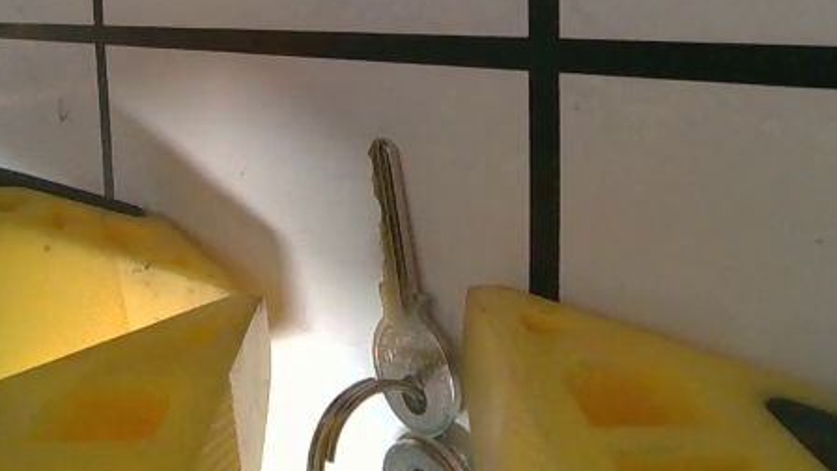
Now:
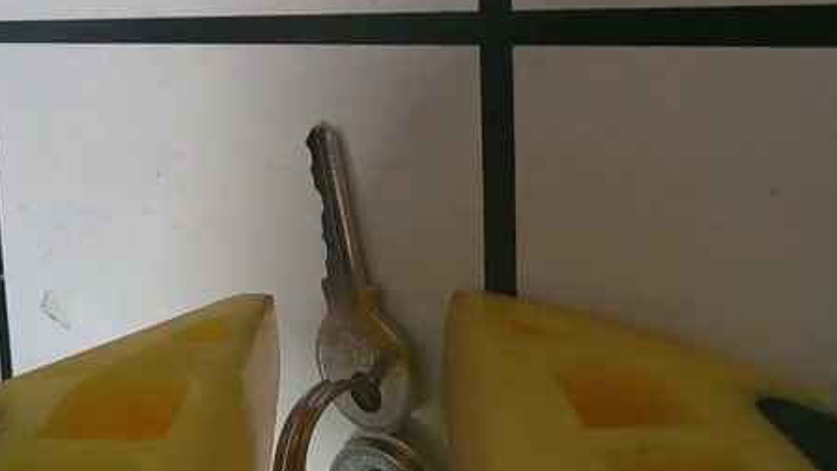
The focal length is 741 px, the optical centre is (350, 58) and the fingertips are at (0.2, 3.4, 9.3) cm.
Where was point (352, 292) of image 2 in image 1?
[403, 297]
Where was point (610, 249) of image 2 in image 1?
[645, 271]
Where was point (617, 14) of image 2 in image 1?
[657, 46]
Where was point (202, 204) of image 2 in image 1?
[281, 204]
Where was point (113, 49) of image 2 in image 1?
[210, 56]
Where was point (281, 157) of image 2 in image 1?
[351, 166]
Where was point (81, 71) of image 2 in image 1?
[182, 75]
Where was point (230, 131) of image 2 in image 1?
[307, 138]
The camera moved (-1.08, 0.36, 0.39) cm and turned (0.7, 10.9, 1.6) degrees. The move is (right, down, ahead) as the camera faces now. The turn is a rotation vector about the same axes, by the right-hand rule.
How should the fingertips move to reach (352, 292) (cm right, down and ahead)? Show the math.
Match in image 1: (403, 297)
Lens distortion: small
With the camera's turn undone = (403, 297) rotated by (-0.7, -10.9, -1.6) degrees = (268, 308)
Disparity in x = 268 - 352 = -84 px
Pixels from centre = 268 - 350 = -82 px
Depth = (focal length × move right - pixels from centre × move ahead) / disparity = (741 × (-1.08) - (-82) × 0.39) / (-84) = (-800.28 - (-31.98)) / (-84) = -768.3 / (-84) = 9.1 cm
Right of the camera = (x - centre x) × depth / focal length = (352 - 350) × 9.1 / 741 = 0.0 cm
Down from the camera = (y - centre y) × depth / focal length = (292 - 58) × 9.1 / 741 = 2.9 cm
From the fingertips = (right, down, depth) - fingertips = (0.0, 2.9, 9.1) - (0.2, 3.4, 9.3) = (-0.2, -0.5, -0.2) cm
If I closed now, would that point be between the fingertips? yes
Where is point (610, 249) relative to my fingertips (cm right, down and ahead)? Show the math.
Match in image 1: (645, 271)
Lens distortion: small
With the camera's turn undone = (645, 271) rotated by (-0.7, -10.9, -1.6) degrees = (498, 263)
Disparity in x = 498 - 610 = -112 px
Pixels from centre = 498 - 350 = 148 px
Depth = (focal length × move right - pixels from centre × move ahead) / disparity = (741 × (-1.08) - 148 × 0.39) / (-112) = (-800.28 - 57.72) / (-112) = -858 / (-112) = 7.7 cm
Right of the camera = (x - centre x) × depth / focal length = (610 - 350) × 7.7 / 741 = 2.7 cm
Down from the camera = (y - centre y) × depth / focal length = (249 - 58) × 7.7 / 741 = 2.0 cm
From the fingertips = (right, down, depth) - fingertips = (2.7, 2.0, 7.7) - (0.2, 3.4, 9.3) = (2.5, -1.4, -1.6) cm
If I closed now, would that point be between the fingertips? no
